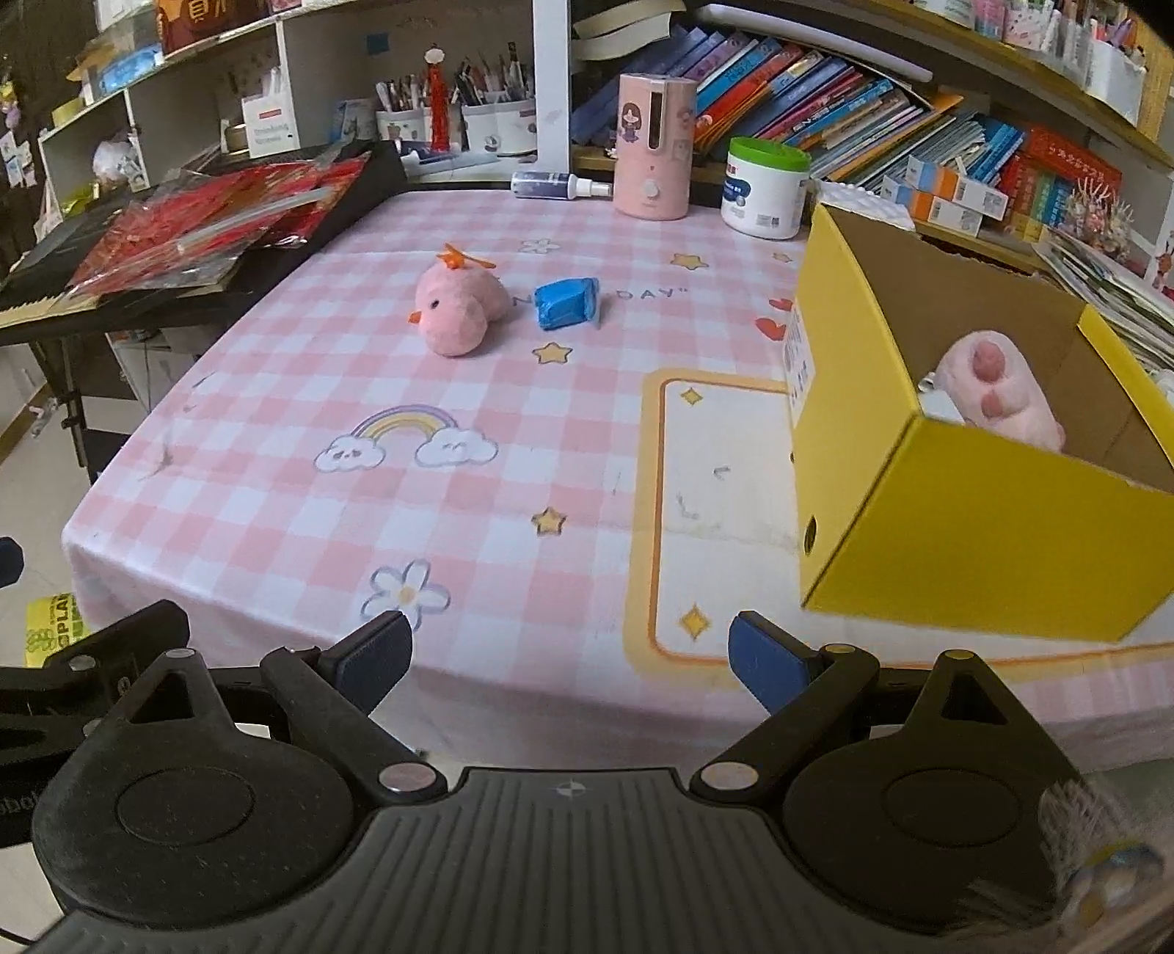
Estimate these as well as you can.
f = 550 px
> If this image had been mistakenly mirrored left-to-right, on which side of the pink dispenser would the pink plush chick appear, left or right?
right
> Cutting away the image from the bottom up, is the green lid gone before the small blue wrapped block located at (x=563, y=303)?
no
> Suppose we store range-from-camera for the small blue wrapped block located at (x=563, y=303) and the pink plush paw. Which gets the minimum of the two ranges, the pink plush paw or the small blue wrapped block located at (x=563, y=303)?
the pink plush paw
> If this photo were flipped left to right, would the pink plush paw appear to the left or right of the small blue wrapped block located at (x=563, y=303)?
left
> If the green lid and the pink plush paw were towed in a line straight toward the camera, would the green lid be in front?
no
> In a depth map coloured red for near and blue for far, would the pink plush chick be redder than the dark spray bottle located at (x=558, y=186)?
yes
